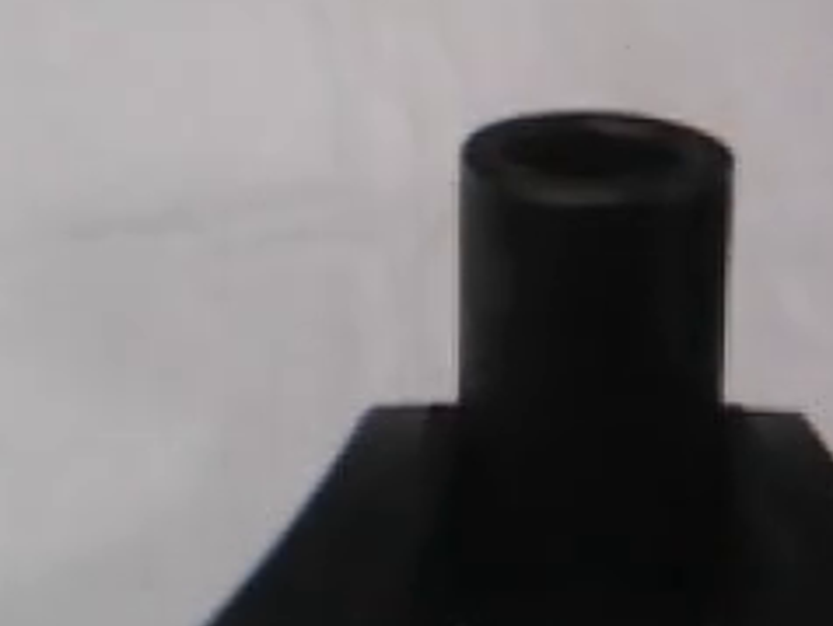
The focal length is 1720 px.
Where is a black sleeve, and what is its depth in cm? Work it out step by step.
Pixel: (593, 372)
Opposite edges: (461, 395), (723, 398)
Size in pixels = √((723 - 461)² + (398 - 395)²) = 262 px
Real size ≈ 1.7 cm
Depth = focal length × real size / size in pixels = 1720 × 1.7 / 262 = 11.2 cm
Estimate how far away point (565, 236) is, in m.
0.11
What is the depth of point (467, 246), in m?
0.12
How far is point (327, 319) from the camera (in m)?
0.28
